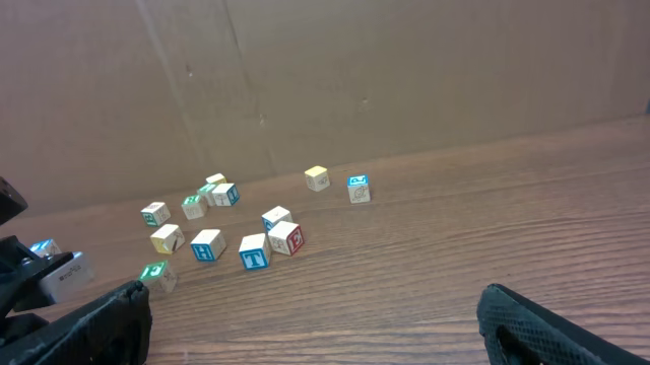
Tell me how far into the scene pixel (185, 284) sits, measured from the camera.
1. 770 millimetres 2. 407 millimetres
2.
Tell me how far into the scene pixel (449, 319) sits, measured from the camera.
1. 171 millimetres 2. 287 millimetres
2.
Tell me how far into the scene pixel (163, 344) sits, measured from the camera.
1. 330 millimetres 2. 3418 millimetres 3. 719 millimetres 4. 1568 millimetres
1.
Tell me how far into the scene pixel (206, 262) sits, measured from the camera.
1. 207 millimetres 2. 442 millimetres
2.
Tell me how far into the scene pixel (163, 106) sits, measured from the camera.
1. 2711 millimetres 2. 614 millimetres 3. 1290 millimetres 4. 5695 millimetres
2.
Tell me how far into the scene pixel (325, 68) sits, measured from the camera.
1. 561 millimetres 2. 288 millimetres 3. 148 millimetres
1.
